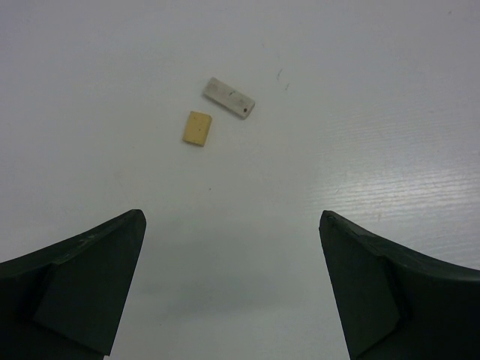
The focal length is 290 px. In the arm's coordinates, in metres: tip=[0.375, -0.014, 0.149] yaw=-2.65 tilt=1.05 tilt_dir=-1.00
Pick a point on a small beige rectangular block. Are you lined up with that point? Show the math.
Small beige rectangular block: at (197, 127)
Going straight down, the gripper lands at: (258, 223)
Offset right in the picture ≈ -0.059 m
Offset up in the picture ≈ 0.097 m
Picture right, in the arm's axes = (cos(yaw), sin(yaw)) = (cos(-2.65), sin(-2.65)) = (-0.882, -0.472)
Picture up, in the arm's axes = (-sin(yaw), cos(yaw)) = (0.472, -0.882)
Move = offset right × picture right + offset up × picture up = -0.059 × (-0.882, -0.472) + 0.097 × (0.472, -0.882) = (0.098, -0.058) m
Target = tip + move = (0.375, -0.014) + (0.098, -0.058) = (0.473, -0.072) m
Length of the move = √(0.098² + (-0.058)²) = 0.114 m
Lined up (within 0.02 m)? 0.114 ≥ 0.02, so no
